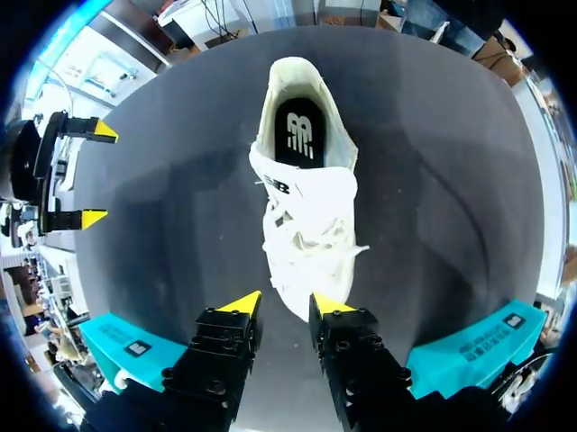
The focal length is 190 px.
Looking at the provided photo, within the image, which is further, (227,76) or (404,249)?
(227,76)

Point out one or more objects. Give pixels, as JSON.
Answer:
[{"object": "sneaker", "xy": [303, 179]}]

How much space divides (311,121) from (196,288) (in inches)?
11.77

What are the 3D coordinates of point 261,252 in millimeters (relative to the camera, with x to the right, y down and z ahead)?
(-36, 44, 257)

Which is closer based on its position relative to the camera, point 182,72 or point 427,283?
point 427,283

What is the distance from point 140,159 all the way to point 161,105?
0.422 ft

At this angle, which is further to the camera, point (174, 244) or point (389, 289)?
point (174, 244)

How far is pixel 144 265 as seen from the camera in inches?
11.71

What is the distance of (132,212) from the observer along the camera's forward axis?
0.994 ft

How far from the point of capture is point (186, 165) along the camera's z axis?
278mm

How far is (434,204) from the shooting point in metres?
0.218

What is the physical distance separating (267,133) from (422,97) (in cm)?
28.3

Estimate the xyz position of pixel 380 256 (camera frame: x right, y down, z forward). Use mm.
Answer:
(126, 49, 232)

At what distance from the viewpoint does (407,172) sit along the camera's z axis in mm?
225

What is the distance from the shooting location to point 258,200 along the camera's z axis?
0.258 m

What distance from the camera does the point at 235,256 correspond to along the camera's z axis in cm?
26.3

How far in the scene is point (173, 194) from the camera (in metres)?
0.282

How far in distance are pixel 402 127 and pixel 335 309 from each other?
272 millimetres
